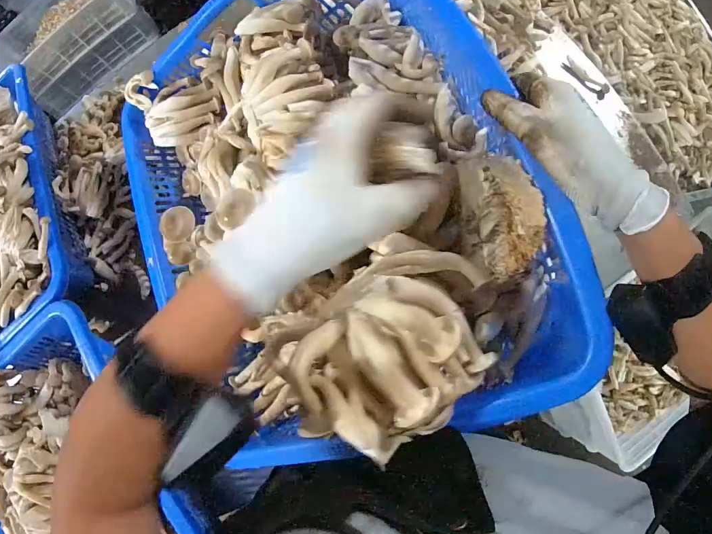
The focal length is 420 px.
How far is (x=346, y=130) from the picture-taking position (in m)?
0.232

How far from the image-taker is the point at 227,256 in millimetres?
225

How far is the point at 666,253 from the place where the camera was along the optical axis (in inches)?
9.56

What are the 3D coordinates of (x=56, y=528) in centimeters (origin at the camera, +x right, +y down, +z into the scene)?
(-18.6, 16.2, 17.2)

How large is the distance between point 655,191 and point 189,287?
12.30 inches

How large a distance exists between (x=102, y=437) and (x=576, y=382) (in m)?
0.334

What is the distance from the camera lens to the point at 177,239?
0.350 meters

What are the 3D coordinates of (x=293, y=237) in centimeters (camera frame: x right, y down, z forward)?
(-3.4, -1.6, 22.6)

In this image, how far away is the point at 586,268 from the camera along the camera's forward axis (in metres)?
0.279

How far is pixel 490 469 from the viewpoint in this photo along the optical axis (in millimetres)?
239

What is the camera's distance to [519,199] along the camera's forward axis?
0.289 meters

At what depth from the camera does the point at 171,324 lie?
0.219 m

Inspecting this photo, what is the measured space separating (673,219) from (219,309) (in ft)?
1.018

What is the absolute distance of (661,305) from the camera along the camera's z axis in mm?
249

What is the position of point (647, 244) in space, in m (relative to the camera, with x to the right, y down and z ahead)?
(0.218, -0.021, 0.256)
